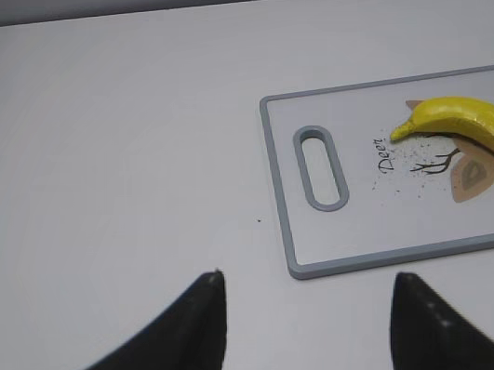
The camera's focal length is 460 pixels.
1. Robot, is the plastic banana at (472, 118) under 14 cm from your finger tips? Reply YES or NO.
NO
